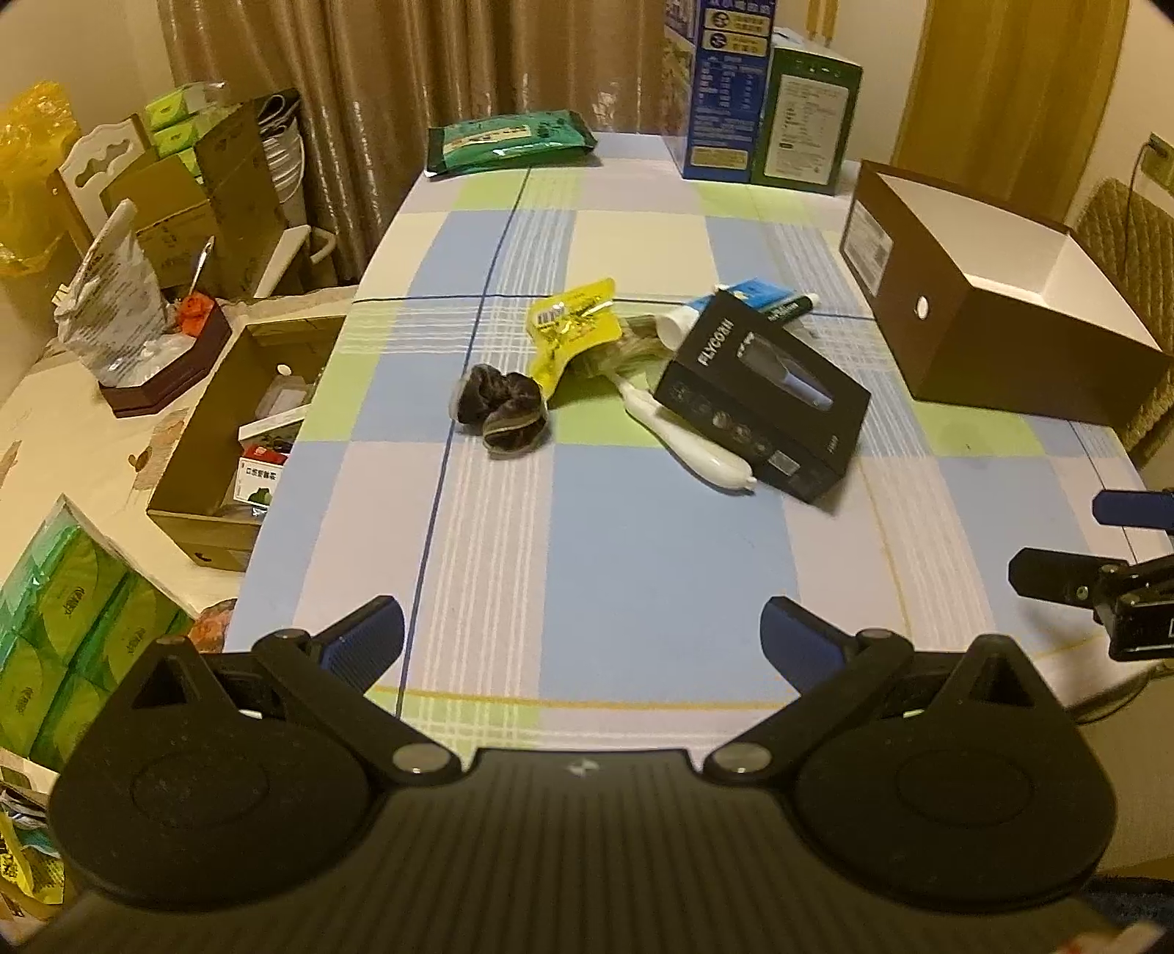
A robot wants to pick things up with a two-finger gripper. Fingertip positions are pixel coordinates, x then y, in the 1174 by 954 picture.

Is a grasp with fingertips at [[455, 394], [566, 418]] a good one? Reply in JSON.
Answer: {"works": true}

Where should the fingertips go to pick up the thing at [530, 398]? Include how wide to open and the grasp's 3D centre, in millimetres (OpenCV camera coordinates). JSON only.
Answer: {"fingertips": [[438, 428], [559, 409]], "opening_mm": 81, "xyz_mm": [-55, -34, 358]}

